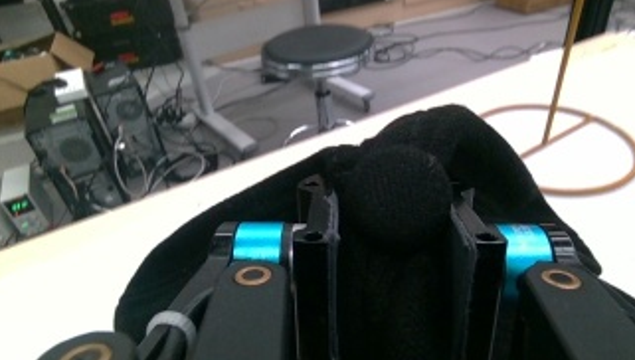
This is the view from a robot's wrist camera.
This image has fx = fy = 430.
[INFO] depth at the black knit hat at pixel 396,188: 0.092 metres.
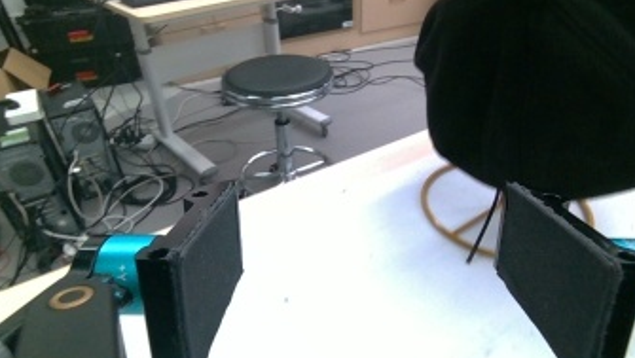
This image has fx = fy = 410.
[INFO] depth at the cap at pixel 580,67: 0.230 metres.
